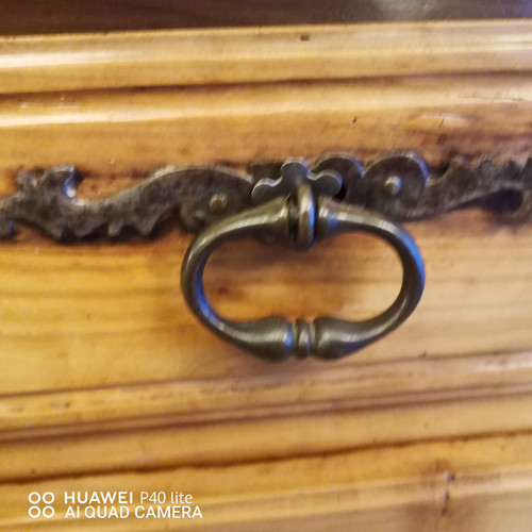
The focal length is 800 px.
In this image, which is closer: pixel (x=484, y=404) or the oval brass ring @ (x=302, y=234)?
the oval brass ring @ (x=302, y=234)
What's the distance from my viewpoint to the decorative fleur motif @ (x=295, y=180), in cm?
~23.3 cm
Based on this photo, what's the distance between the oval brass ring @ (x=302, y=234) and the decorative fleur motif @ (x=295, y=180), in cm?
~1.9 cm
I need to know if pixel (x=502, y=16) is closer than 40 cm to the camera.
yes
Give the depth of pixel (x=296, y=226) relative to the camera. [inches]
~8.9 in
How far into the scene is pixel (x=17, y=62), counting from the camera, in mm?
~217 mm
